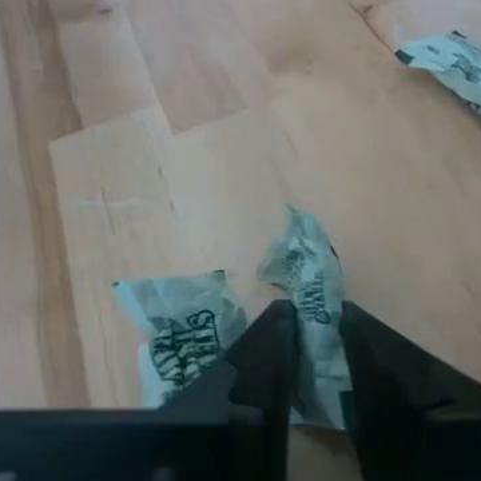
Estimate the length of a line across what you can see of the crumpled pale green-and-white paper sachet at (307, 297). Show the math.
Actual span: about 5.7 cm
Edge pixels: (288, 221), (340, 429)
Apparent span = sqrt((340 - 288)^2 + (429 - 221)^2) = 214 px
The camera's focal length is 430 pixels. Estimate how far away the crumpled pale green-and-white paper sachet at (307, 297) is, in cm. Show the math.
Distance from the camera = focal length * actual span / apparent span = 430 * 5.7 / 214 = 11.5 cm
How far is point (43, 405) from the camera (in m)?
0.11
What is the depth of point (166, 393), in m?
0.10
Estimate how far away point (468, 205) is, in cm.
12.5
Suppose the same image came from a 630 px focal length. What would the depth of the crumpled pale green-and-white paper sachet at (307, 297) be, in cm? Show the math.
Distance from the camera = focal length * actual span / apparent span = 630 * 5.7 / 214 = 16.8 cm
